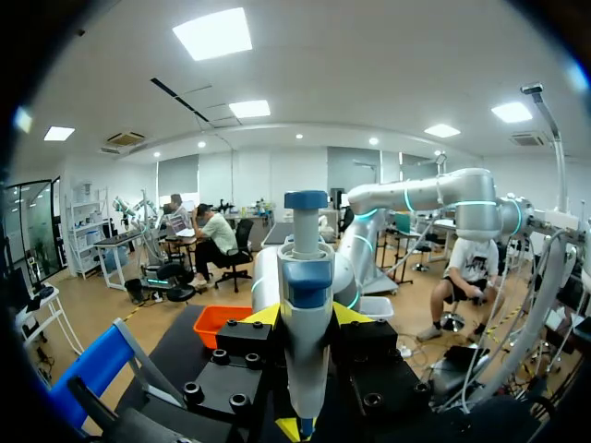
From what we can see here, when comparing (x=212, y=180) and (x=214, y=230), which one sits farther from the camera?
(x=212, y=180)

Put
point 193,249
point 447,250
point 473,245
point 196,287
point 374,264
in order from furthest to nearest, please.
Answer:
point 447,250, point 193,249, point 374,264, point 196,287, point 473,245

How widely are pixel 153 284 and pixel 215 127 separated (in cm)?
304.9

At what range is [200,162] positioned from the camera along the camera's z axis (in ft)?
16.056

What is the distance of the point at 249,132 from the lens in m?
3.601

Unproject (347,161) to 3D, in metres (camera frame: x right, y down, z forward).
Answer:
(1.237, -1.999, 5.290)

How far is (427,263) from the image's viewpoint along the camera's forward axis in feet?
10.333

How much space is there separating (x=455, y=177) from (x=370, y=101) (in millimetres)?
2783

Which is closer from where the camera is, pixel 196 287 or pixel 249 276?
pixel 196 287

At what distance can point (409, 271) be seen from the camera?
286.9 centimetres

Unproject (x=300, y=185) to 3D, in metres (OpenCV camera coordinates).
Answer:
(-0.107, -1.217, 5.245)

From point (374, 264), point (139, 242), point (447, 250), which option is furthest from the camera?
point (139, 242)

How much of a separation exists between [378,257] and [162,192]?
20.622 ft

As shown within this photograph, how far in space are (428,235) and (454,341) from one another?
2233 millimetres

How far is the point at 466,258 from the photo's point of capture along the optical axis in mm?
1187

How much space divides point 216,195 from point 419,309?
17.600 ft

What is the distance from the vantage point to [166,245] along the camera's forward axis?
258.1cm

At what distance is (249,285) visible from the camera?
8.326 ft

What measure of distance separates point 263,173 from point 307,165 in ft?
3.927

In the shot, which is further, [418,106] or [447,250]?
[447,250]

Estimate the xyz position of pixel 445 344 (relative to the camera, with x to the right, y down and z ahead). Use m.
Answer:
(1.260, 1.021, 1.187)

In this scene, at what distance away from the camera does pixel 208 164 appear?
4.928 meters

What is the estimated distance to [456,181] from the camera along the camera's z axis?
37.2cm
